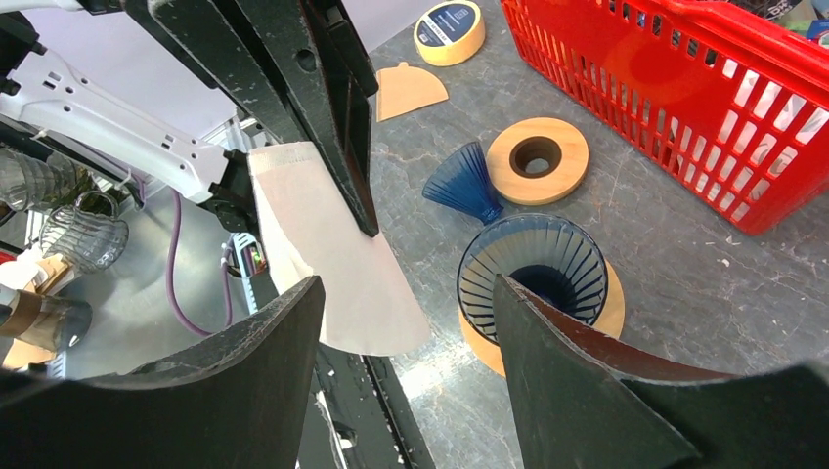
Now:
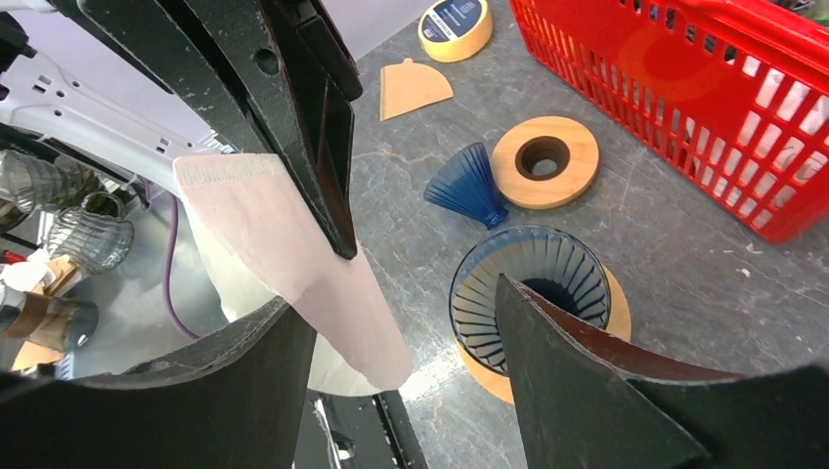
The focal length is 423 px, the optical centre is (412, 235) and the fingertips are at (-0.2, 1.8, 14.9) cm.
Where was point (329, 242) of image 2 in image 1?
[355, 221]
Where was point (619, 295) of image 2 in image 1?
[614, 278]
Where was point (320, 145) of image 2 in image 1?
[346, 134]
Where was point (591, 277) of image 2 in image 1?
[589, 261]
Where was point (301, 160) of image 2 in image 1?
[333, 147]
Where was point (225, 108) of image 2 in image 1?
[267, 101]
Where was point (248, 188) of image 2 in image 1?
[293, 173]
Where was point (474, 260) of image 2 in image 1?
[479, 246]
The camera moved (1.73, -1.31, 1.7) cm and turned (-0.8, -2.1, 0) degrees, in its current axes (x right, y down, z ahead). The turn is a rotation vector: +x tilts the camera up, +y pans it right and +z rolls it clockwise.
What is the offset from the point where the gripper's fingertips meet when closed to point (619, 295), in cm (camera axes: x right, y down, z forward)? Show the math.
In image 1: (614, 278)
Lens distortion: small
With the camera's turn undone = (614, 278) rotated by (0.8, 2.1, 0) degrees = (633, 273)
Parallax in y = 273 - 295 = -22 px
Pixels from centre = 273 - 235 = 38 px
Depth = (focal length · move down - pixels from centre · move ahead) / parallax = (423 · (-1.31) - 38 · 1.7) / (-22) = (-554.13 - 64.6) / (-22) = -618.73 / (-22) = 28.1 cm
Right of the camera = (x - centre x) · depth / focal length = (619 - 412) · 28.1 / 423 = 13.8 cm
Down from the camera = (y - centre y) · depth / focal length = (295 - 235) · 28.1 / 423 = 4.0 cm
From the fingertips = (right, down, depth) - fingertips = (13.8, 4.0, 28.1) - (-0.2, 1.8, 14.9) = (14.0, 2.2, 13.2) cm
Would closing now pinch that exact spot? no
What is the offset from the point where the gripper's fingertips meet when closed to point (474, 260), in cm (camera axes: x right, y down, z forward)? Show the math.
In image 1: (479, 246)
Lens distortion: small
With the camera's turn undone = (479, 246) rotated by (0.8, 2.1, 0) degrees = (495, 240)
Parallax in x = 495 - 474 = 21 px
Pixels from centre = 495 - 412 = 83 px
Depth = (focal length · move right - pixels from centre · move ahead) / parallax = (423 · 1.73 - 83 · 1.7) / 21 = (731.79 - 141.1) / 21 = 590.69 / 21 = 28.1 cm
Right of the camera = (x - centre x) · depth / focal length = (474 - 412) · 28.1 / 423 = 4.1 cm
Down from the camera = (y - centre y) · depth / focal length = (260 - 235) · 28.1 / 423 = 1.7 cm
From the fingertips = (right, down, depth) - fingertips = (4.1, 1.7, 28.1) - (-0.2, 1.8, 14.9) = (4.3, -0.1, 13.2) cm
Would closing now pinch that exact spot? no
